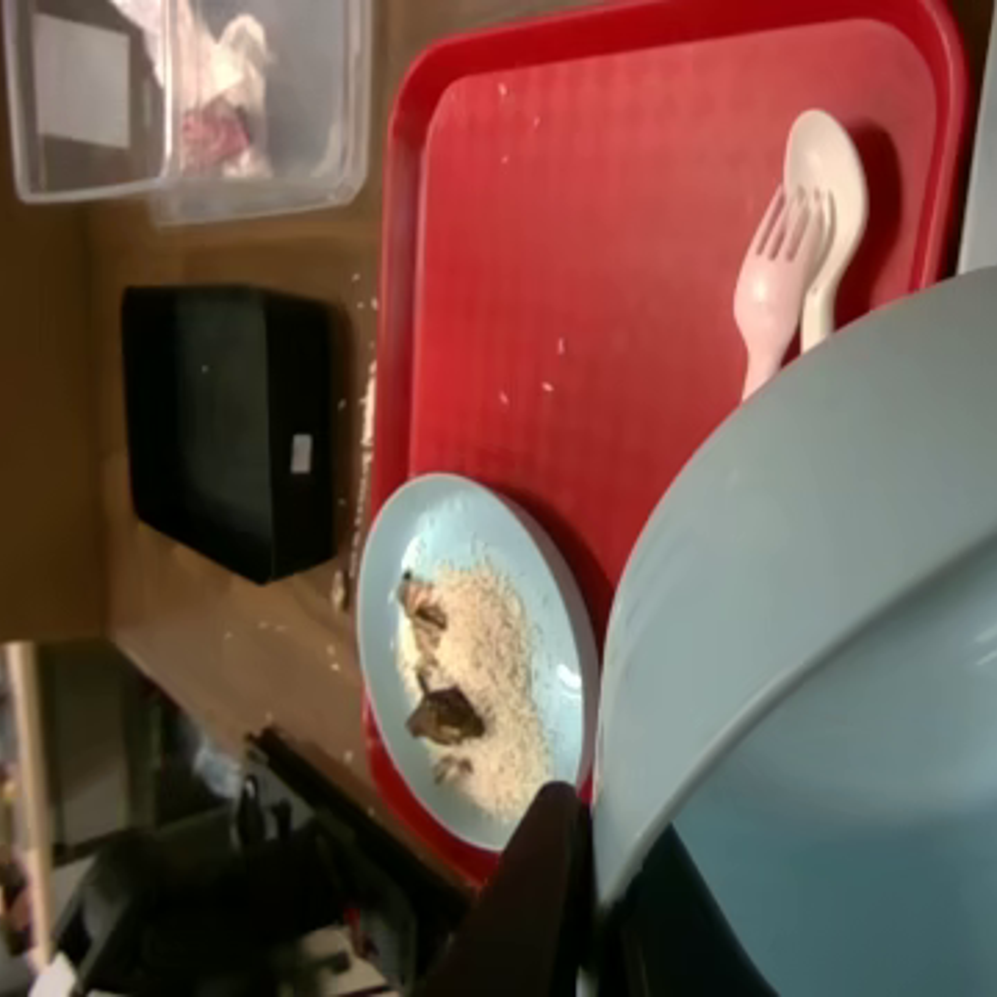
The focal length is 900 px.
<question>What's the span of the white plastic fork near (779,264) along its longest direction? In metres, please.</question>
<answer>0.06 metres</answer>
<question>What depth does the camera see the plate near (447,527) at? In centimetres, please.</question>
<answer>45 centimetres</answer>
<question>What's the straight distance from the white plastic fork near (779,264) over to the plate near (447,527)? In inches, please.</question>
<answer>9 inches</answer>
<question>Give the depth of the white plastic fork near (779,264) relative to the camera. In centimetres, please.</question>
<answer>29 centimetres</answer>
